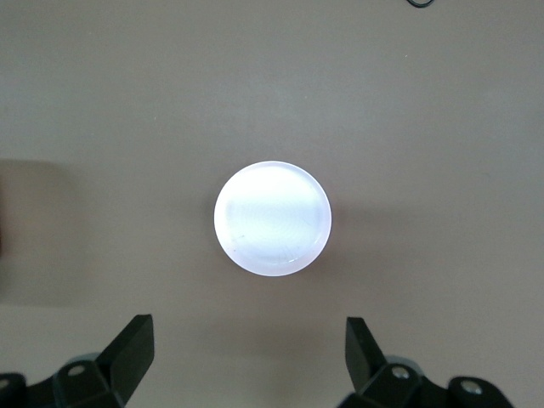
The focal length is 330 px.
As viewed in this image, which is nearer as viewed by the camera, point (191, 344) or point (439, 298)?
point (439, 298)

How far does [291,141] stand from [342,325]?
1.049 feet

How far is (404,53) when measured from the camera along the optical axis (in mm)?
489

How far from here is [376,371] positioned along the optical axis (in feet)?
0.37

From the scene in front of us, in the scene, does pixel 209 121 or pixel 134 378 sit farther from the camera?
pixel 209 121

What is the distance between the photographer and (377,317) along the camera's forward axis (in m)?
0.55

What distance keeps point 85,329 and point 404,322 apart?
558mm

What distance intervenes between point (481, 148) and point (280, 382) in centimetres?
51.0

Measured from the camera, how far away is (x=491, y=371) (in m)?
0.55

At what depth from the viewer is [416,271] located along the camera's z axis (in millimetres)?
536

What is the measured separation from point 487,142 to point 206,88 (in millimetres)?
443

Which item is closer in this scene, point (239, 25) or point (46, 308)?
point (239, 25)

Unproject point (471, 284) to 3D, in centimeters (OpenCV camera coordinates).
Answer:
(32.3, 12.9, 53.4)

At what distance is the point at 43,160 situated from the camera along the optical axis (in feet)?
1.78

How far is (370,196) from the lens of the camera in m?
0.52

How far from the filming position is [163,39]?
0.51 m

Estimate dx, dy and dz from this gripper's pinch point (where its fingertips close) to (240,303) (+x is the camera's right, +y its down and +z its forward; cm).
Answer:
(-4.7, 10.8, 39.7)

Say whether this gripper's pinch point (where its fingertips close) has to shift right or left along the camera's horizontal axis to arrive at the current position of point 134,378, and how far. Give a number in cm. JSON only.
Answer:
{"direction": "left", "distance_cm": 4.5}

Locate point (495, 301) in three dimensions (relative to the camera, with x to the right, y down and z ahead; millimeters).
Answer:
(365, 158, 536)

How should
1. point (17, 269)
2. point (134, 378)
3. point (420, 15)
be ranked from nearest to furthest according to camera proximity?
1. point (134, 378)
2. point (420, 15)
3. point (17, 269)

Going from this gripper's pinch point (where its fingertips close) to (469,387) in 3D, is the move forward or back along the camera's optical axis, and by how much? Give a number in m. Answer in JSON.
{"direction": "back", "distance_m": 0.069}

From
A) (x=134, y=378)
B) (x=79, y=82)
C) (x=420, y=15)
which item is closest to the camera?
(x=134, y=378)

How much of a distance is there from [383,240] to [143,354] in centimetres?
45.7

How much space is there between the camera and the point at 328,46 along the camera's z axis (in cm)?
49.4

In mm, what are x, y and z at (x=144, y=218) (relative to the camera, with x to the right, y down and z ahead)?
(-217, 21, 549)

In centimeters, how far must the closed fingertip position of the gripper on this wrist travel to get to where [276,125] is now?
39.7

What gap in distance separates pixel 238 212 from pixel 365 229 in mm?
207
